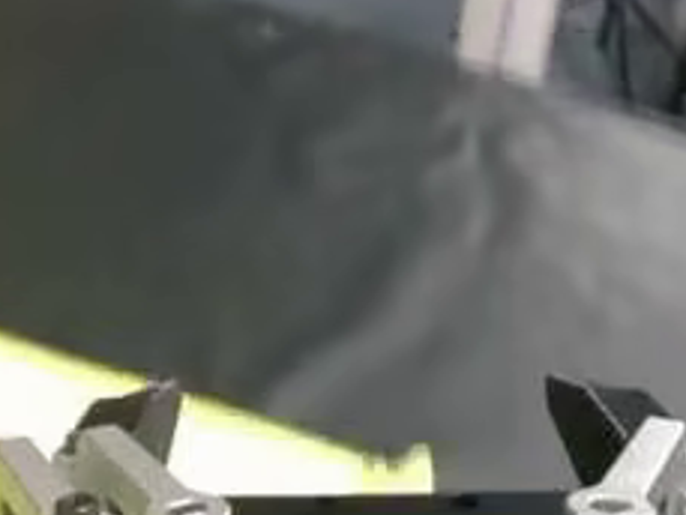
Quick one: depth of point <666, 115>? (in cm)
225.2
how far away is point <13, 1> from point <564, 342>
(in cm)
36.9
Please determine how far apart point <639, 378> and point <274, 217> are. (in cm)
16.5
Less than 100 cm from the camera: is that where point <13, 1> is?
yes
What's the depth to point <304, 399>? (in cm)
35.2
